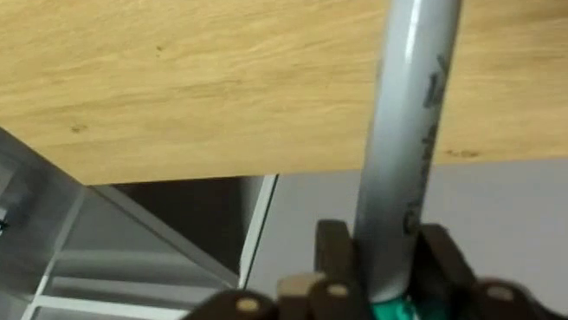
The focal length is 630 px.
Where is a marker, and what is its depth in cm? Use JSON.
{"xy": [413, 100], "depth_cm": 13.2}
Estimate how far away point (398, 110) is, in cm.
13.4
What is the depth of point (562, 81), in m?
0.405
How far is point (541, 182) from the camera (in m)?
0.870
